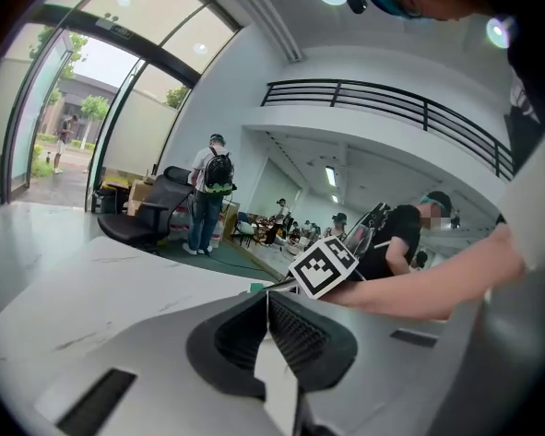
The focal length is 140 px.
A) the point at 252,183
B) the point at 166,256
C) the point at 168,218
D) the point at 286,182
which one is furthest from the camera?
the point at 286,182

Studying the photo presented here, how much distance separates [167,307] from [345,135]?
94.36 inches

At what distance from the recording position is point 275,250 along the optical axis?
166.01 inches

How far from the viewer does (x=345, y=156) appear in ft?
7.86

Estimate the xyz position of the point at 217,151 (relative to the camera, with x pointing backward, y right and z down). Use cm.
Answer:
(-147.4, -63.8, -78.1)

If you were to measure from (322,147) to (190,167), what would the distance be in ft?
8.83

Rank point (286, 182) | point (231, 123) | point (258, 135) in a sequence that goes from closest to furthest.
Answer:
point (231, 123)
point (258, 135)
point (286, 182)

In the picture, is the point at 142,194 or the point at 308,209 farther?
the point at 308,209

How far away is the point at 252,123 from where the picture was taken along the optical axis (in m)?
2.46

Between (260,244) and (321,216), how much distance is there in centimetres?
223.4

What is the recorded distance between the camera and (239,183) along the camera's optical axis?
3219 millimetres

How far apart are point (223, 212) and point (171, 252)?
1123 mm

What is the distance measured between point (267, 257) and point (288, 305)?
344.3 centimetres

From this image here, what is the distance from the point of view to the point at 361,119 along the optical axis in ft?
5.07

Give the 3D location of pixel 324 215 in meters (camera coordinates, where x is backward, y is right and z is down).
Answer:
(-4.532, 1.732, -0.099)

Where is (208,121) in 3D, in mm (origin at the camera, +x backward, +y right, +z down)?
(-2040, -1098, -1718)

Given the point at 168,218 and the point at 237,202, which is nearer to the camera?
the point at 168,218

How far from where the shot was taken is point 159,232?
41.51 inches

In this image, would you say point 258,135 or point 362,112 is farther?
point 258,135

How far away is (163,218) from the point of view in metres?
1.11

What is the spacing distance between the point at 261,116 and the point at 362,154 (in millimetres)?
2062

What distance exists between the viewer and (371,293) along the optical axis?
0.520 ft

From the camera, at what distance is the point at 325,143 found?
258.3cm
